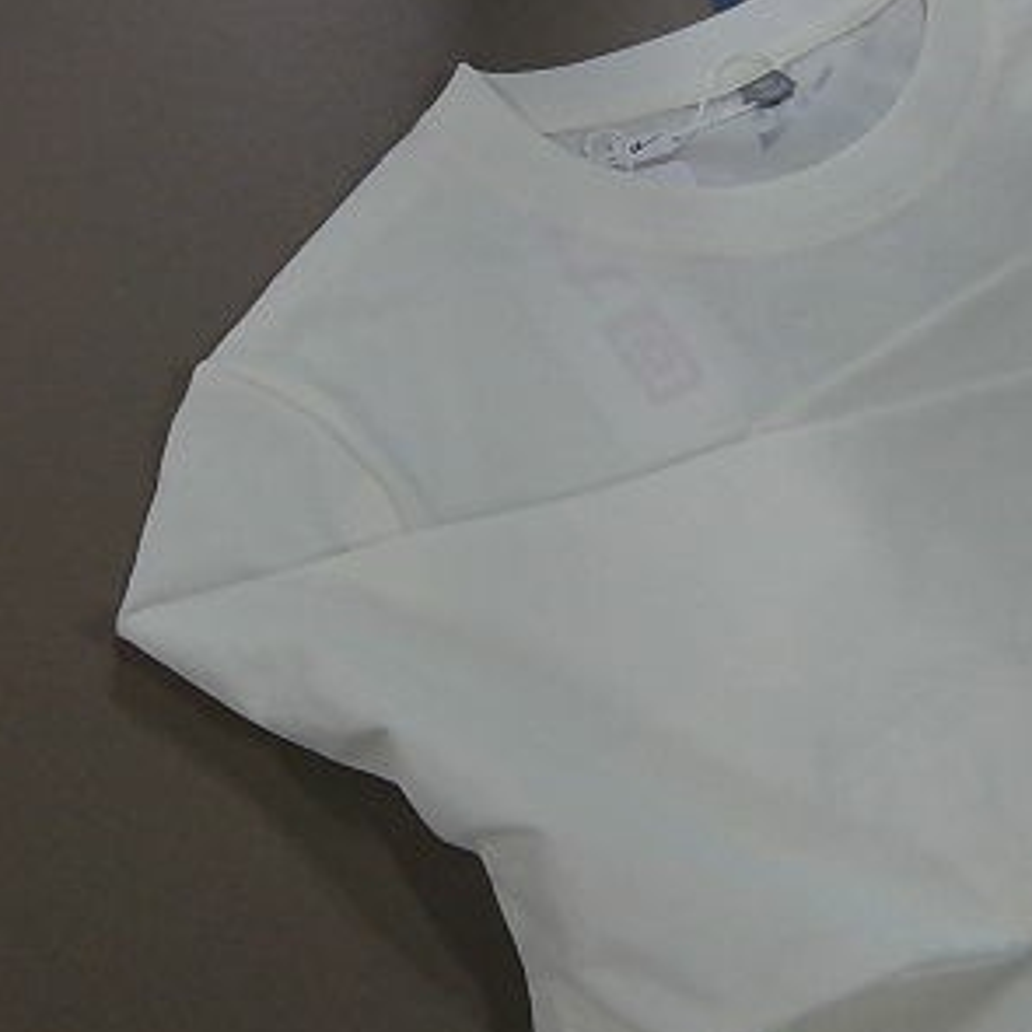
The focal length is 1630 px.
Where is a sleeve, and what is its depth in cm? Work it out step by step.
Location: (795, 718)
Endpoints: (841, 417), (972, 961)
Size in pixels = √((972 − 841)² + (961 − 417)²) = 560 px
Real size ≈ 14.7 cm
Depth = focal length × real size / size in pixels = 1630 × 14.7 / 560 = 42.8 cm
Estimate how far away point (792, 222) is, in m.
0.491
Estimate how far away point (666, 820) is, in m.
0.396
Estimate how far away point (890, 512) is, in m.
0.445
